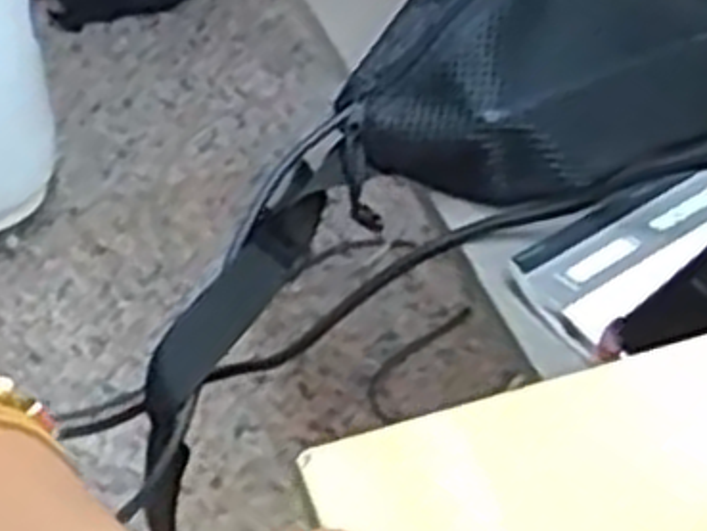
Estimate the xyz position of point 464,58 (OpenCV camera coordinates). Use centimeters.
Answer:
(4.5, -8.4, 56.8)

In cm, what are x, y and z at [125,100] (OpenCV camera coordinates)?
(-23.6, -17.1, 146.8)

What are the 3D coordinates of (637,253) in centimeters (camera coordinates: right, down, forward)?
(11.1, -0.5, 55.0)

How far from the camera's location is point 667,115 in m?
0.605

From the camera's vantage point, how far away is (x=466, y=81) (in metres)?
0.567

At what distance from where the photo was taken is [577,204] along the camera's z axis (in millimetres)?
578

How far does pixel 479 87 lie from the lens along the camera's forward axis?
0.566m

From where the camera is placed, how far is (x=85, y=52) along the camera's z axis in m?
1.513

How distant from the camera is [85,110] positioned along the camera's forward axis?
1.456m

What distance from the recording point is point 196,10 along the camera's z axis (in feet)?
5.173

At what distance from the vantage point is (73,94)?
1.466 metres

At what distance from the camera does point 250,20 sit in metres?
1.567
